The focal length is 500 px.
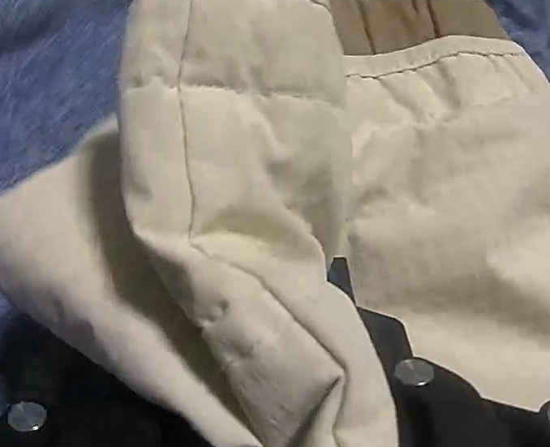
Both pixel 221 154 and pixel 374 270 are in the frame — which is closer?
pixel 221 154

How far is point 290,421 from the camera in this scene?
0.250 ft

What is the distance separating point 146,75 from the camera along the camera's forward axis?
0.083m

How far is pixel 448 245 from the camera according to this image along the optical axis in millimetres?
157

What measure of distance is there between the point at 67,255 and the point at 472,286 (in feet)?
0.412

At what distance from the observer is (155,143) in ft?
0.269

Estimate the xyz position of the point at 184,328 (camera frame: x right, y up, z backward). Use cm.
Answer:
(-1.6, -1.8, -8.4)

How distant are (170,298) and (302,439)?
0.108ft

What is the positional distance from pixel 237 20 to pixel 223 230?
0.126ft

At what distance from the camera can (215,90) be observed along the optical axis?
87mm

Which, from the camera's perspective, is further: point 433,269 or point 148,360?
point 433,269

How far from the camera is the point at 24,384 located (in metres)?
0.128

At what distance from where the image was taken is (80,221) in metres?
0.091

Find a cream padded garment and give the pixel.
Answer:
(509, 210)

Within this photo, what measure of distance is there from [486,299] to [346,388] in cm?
10.2

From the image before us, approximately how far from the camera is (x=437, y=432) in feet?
0.230

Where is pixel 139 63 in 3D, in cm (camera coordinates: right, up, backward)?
(-2.4, 2.8, -8.3)

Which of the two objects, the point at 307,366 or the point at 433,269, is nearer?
the point at 307,366
